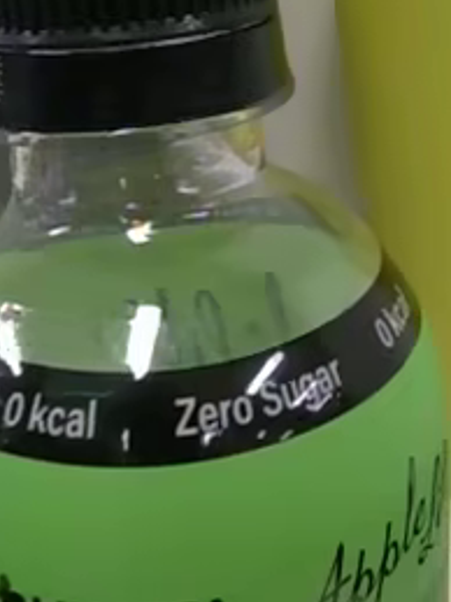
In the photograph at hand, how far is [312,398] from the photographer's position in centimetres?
8.0

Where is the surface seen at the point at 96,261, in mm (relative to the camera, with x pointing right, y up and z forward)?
(-12, 4, 83)

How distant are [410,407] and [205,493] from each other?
0.02 m

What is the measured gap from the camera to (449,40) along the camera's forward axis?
9.10 inches

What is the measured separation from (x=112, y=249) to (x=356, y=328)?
0.077 feet

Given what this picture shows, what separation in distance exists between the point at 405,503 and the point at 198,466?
2.2 centimetres

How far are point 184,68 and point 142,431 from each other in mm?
31

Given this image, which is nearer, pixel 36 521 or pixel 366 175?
pixel 36 521

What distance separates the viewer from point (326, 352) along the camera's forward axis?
8.2cm

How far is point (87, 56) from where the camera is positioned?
7.5 centimetres

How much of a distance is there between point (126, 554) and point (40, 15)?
0.148 feet

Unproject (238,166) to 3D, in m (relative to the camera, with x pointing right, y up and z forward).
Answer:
(0.001, 0.013, 0.086)

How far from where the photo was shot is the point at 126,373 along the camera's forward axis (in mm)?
78

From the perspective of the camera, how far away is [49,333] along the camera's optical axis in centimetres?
8.0

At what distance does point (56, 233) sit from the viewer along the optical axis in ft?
0.28

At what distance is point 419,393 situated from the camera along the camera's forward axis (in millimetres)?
89

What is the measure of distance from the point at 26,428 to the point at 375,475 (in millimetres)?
31

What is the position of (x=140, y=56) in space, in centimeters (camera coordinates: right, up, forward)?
(-0.7, 2.1, 7.5)

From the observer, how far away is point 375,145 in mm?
277
